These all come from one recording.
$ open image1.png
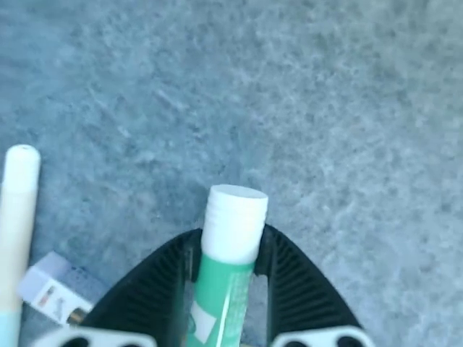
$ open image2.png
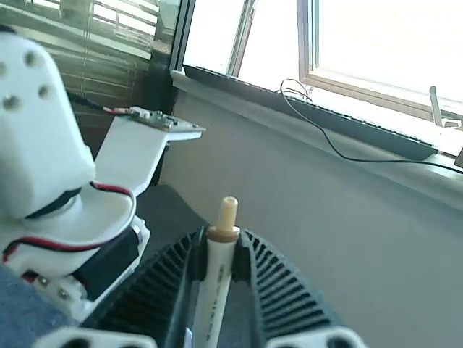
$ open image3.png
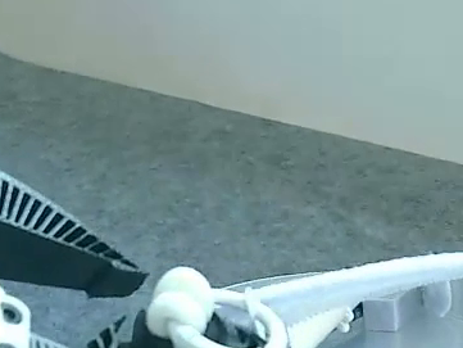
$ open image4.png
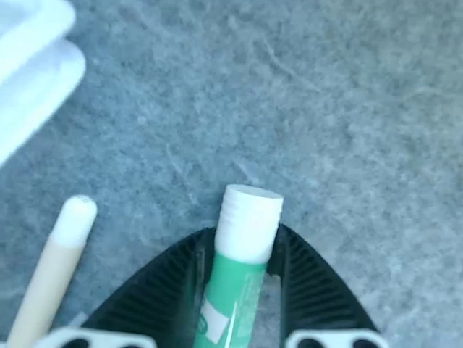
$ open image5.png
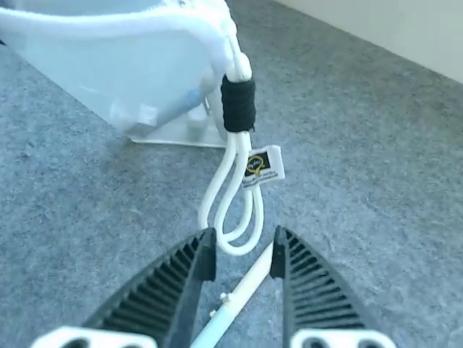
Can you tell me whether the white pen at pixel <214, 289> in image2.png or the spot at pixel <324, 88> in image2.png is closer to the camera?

The white pen at pixel <214, 289> in image2.png.

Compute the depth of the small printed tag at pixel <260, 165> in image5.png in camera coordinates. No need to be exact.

Approximately 18cm.

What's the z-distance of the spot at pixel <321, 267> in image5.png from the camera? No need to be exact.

Approximately 10cm.

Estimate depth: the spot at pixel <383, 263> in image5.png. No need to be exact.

Approximately 25cm.

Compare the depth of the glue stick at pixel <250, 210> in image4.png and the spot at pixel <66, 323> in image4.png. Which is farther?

The spot at pixel <66, 323> in image4.png.

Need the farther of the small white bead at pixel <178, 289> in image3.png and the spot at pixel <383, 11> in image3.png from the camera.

The spot at pixel <383, 11> in image3.png.

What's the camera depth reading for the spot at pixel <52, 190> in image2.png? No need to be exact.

Approximately 13cm.

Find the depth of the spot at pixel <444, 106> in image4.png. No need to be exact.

Approximately 12cm.

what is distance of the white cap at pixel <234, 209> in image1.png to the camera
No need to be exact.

Approximately 11cm.

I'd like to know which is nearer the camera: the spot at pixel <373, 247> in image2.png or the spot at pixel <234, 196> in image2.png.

The spot at pixel <373, 247> in image2.png.

